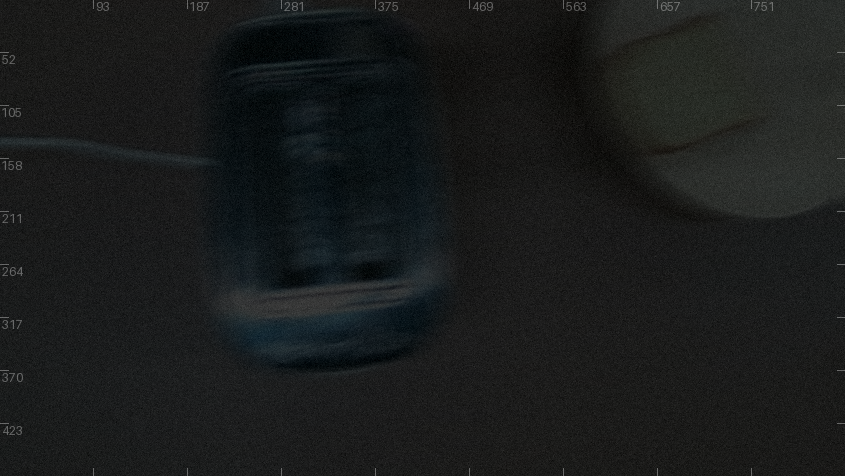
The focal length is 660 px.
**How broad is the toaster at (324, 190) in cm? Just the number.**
15

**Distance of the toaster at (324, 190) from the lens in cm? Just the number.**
45

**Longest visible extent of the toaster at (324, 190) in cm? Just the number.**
25

